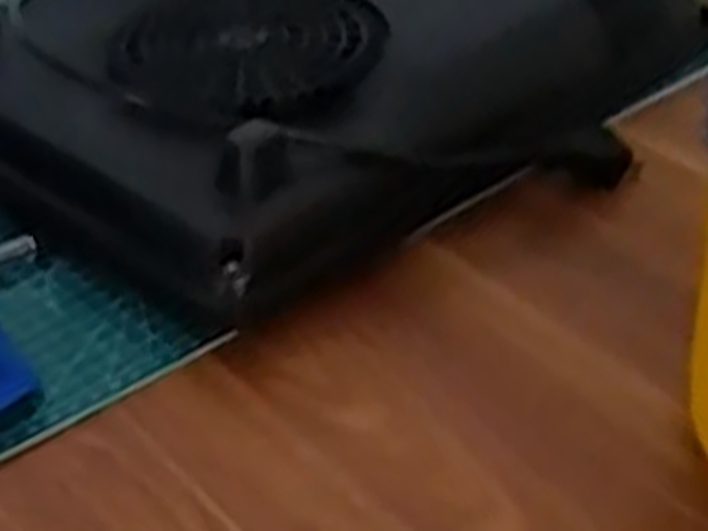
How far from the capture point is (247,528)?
19.56 inches

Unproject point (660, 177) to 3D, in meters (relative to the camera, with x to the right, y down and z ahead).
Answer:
(0.136, -0.039, 0.682)

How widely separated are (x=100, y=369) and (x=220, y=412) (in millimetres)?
58

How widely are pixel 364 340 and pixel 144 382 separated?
0.090 m

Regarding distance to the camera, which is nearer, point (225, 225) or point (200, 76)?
point (225, 225)

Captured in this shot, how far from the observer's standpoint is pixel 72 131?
0.644 m

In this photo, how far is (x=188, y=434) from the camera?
533mm

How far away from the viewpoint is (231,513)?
50.2cm

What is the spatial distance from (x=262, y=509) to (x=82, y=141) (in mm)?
219

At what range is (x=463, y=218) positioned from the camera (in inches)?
25.27

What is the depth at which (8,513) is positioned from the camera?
50.6 cm

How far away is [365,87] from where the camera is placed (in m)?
0.638

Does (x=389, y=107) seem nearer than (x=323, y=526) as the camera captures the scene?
No

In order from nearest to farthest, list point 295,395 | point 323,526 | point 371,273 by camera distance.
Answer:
1. point 323,526
2. point 295,395
3. point 371,273

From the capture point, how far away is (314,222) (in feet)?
1.907

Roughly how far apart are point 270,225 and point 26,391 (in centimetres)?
11.6

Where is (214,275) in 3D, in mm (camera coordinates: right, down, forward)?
(-54, 4, 563)

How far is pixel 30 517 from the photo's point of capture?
1.644 feet

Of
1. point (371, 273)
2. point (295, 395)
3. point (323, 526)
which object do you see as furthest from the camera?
point (371, 273)

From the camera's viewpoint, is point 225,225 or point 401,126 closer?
point 225,225

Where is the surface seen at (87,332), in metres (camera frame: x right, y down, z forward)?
(-0.111, 0.028, 0.593)

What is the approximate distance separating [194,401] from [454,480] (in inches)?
4.13

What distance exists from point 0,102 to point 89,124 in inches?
2.39
